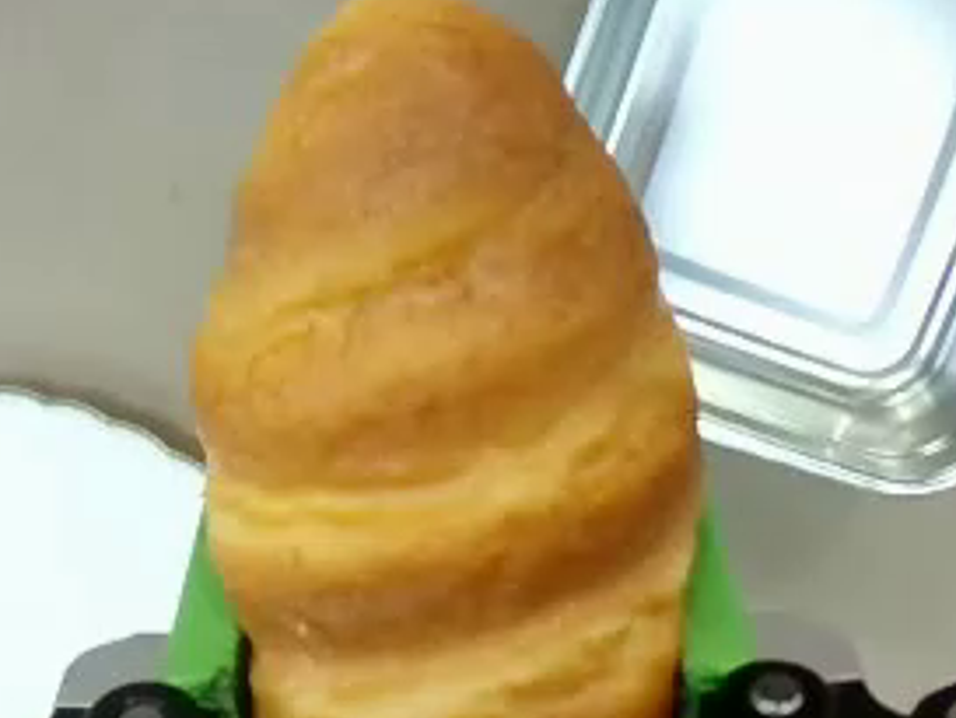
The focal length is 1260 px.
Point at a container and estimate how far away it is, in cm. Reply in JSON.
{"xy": [870, 40], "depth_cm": 31.3}
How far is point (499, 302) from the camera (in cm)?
10.3
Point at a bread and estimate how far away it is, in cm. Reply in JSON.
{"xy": [442, 390], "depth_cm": 10.2}
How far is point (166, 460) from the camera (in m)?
0.343
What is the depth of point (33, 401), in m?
0.347
